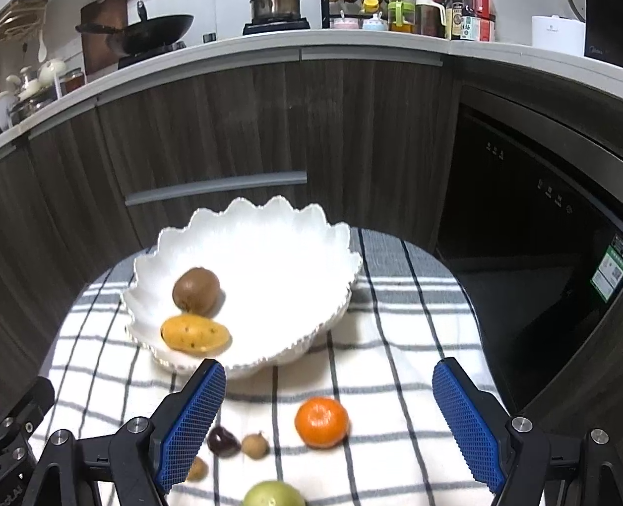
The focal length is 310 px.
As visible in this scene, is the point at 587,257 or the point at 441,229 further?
the point at 441,229

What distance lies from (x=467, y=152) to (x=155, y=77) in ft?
2.72

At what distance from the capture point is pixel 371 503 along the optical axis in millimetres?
185

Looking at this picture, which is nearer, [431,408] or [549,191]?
[431,408]

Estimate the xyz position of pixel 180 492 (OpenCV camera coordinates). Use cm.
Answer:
(-12.3, 21.1, 19.4)

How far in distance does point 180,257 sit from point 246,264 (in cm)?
9.8

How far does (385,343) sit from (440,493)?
0.17 meters

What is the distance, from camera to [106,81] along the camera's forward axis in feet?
1.96

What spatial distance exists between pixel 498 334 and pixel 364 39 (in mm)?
757

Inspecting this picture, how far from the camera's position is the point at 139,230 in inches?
36.26

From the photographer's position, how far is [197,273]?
350 millimetres

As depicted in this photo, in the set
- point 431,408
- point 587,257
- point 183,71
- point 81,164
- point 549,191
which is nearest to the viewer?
point 431,408

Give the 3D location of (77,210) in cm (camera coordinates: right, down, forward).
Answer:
(-83.1, -16.8, 84.7)

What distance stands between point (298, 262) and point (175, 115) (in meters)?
0.60

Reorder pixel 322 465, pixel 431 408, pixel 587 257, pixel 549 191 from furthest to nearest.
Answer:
pixel 549 191, pixel 587 257, pixel 431 408, pixel 322 465

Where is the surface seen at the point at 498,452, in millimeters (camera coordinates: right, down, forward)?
(48, 51, 55)

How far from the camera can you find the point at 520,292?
0.49 meters

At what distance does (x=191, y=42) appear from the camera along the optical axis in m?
1.02

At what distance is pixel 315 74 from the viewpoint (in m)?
0.67

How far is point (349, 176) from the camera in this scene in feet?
2.76

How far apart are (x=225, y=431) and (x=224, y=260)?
258 mm

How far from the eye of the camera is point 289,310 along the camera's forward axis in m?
0.36
